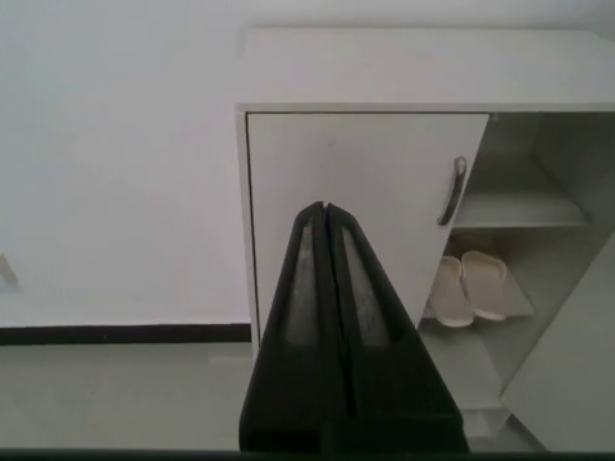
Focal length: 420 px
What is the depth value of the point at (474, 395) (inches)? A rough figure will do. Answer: Estimated at 31 inches.
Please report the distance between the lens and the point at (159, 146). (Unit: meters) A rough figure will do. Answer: The camera is 0.64 meters from the point at (159, 146).
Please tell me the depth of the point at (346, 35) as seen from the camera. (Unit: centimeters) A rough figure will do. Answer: About 53 centimeters from the camera.
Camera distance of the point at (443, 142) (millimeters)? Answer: Roughly 395 millimeters from the viewpoint.
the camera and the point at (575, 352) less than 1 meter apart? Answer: yes
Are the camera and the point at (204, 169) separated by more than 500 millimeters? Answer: yes
